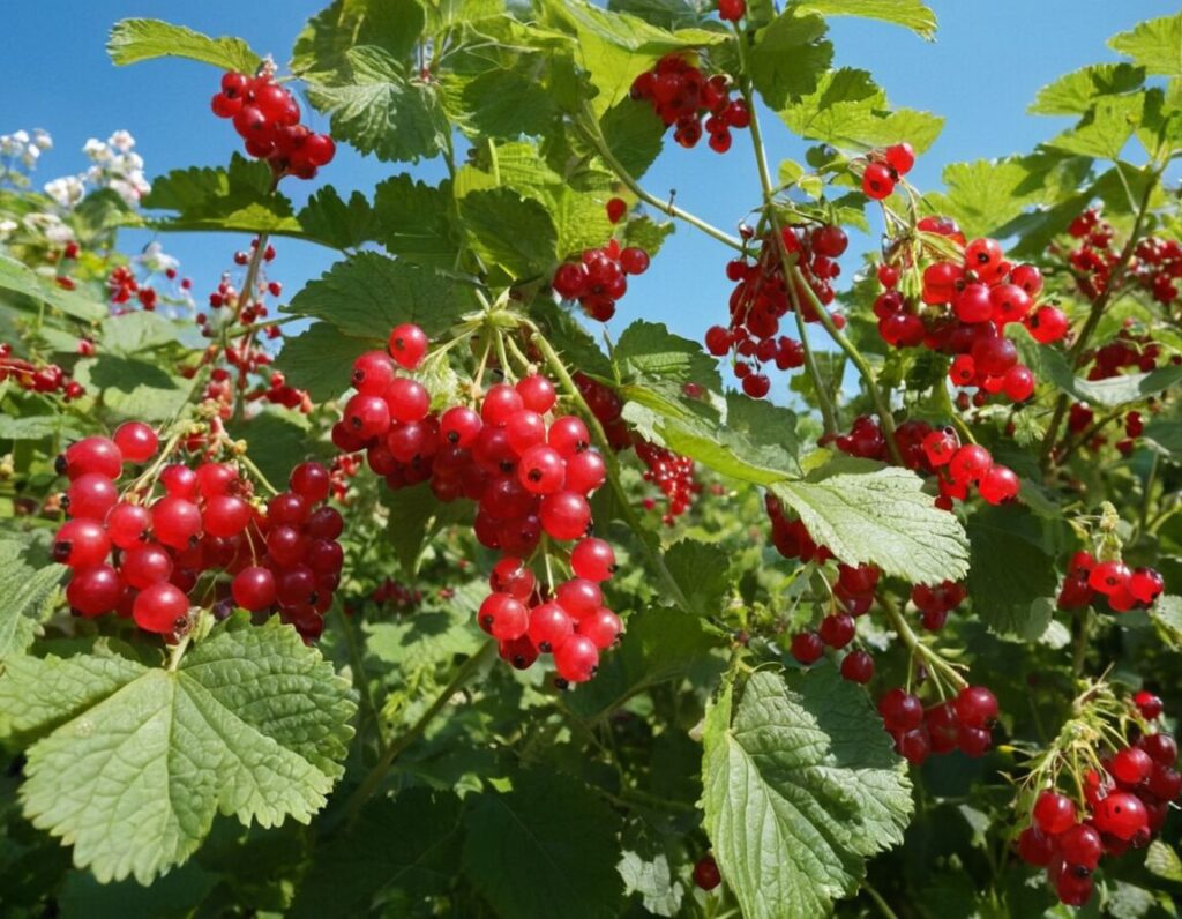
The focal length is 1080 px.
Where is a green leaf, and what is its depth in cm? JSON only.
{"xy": [880, 523], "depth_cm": 27.5}
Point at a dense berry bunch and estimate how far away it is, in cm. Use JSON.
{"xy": [507, 495], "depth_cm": 25.3}
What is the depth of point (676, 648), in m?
0.329
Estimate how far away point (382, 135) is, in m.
0.318
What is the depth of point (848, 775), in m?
0.278
